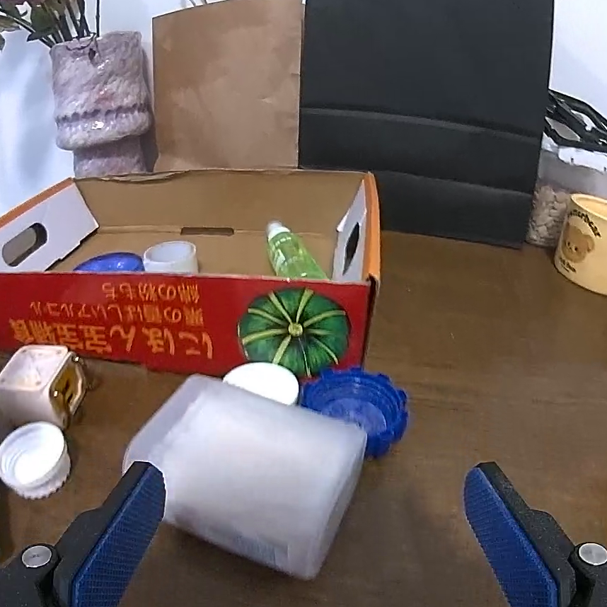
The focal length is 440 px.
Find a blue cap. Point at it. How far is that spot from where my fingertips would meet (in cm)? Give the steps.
Where the fingertips would meet: at (319, 465), depth ≈ 12.9 cm
Blue cap: at (366, 400), depth ≈ 21.3 cm
Forward = object depth - fingertip depth = 21.3 - 12.9 = 8.4 cm
Right of the fingertips ≈ 2.4 cm
Down from the fingertips ≈ -0.9 cm
Straight-line distance = √(forward² + right² + down²) = √(8.4² + 2.4² + (-0.9)²) = 8.8 cm
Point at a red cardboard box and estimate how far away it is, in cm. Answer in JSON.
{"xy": [13, 291], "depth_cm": 22.2}
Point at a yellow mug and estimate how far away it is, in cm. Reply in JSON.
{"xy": [606, 243], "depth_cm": 33.0}
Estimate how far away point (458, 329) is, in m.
0.300
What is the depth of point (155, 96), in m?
0.466
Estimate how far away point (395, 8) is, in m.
0.321
